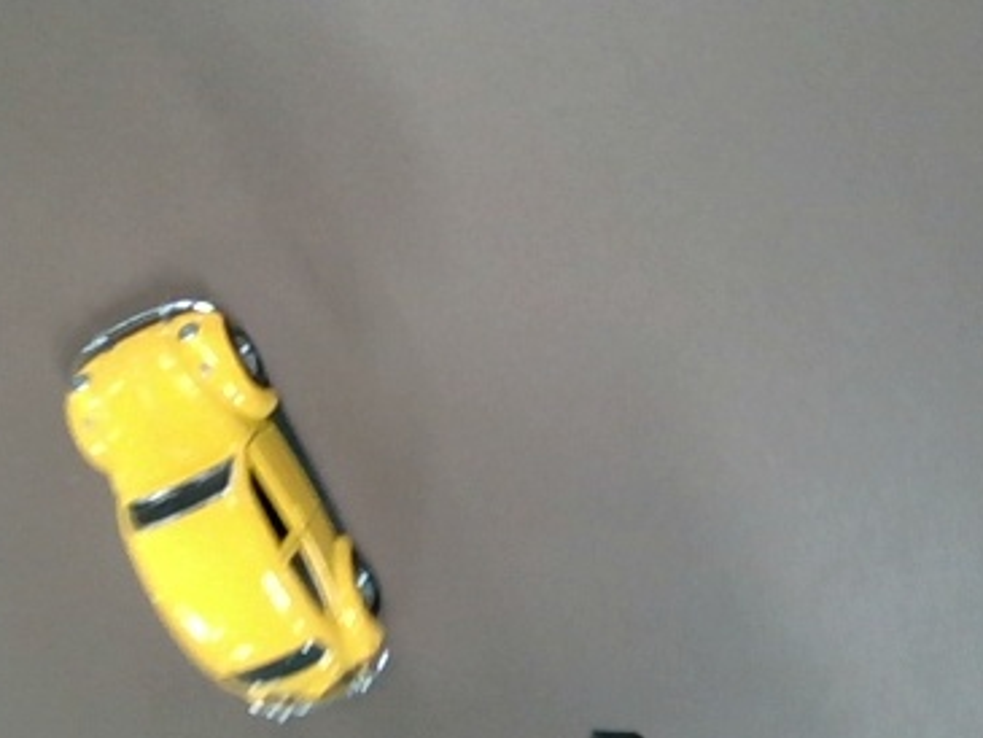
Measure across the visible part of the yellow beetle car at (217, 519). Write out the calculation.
True size ≈ 5.1 cm
Edge pixels: (132, 564), (314, 470)
Size in pixels = √((314 − 132)² + (564 − 470)²) = 205 px
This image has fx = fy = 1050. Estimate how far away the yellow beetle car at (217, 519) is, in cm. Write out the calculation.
Depth = focal length × true size ÷ size in pixels = 1050 × 5.1 ÷ 205 = 26.1 cm
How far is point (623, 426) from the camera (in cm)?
25.6
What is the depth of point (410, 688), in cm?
28.2
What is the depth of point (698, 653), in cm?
26.9
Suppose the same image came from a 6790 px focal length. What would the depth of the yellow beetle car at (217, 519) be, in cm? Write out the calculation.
Depth = focal length × true size ÷ size in pixels = 6790 × 5.1 ÷ 205 = 168.9 cm
